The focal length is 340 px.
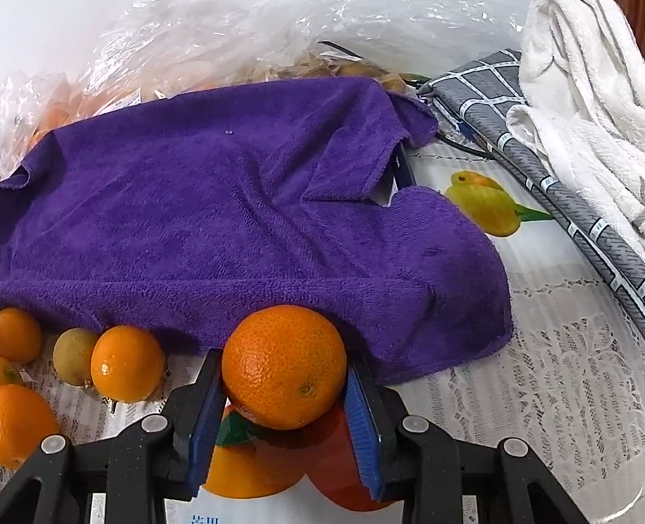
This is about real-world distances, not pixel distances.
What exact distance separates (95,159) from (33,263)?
0.422ft

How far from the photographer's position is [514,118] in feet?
0.64

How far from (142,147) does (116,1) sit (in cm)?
20.8

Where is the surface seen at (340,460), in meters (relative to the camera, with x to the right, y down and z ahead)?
(0.008, 0.072, 0.110)

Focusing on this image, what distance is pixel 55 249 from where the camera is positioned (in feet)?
0.60

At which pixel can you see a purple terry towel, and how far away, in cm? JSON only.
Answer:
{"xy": [188, 226], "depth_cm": 18.9}

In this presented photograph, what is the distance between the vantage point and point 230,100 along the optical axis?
25.2cm

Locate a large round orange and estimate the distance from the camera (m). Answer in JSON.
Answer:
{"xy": [285, 374], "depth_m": 0.091}

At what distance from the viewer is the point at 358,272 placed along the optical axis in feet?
0.52

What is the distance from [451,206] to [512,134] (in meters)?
0.11

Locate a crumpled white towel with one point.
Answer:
(613, 126)

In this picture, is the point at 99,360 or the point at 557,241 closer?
the point at 99,360

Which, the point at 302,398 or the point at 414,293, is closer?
the point at 302,398

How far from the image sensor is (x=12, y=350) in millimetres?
118

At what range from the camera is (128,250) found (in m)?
0.18

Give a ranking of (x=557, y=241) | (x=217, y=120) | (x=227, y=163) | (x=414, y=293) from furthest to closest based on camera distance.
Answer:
(x=217, y=120)
(x=227, y=163)
(x=557, y=241)
(x=414, y=293)

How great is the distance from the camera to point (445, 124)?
26.3 cm

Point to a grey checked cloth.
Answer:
(613, 249)

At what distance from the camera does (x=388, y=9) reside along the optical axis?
21.3 cm

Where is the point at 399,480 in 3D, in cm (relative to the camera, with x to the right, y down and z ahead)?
(1.7, 4.4, 5.9)

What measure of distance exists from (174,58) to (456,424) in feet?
1.19
